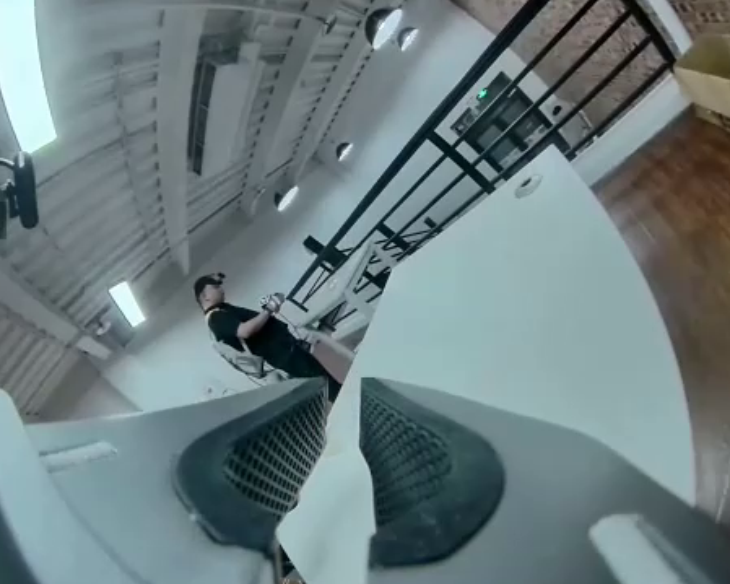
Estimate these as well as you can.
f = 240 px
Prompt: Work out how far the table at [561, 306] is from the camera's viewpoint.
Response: 23.1 centimeters.

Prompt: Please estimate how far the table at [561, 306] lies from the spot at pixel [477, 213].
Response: 36.1 centimeters.

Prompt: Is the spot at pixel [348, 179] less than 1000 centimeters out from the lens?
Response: Yep.

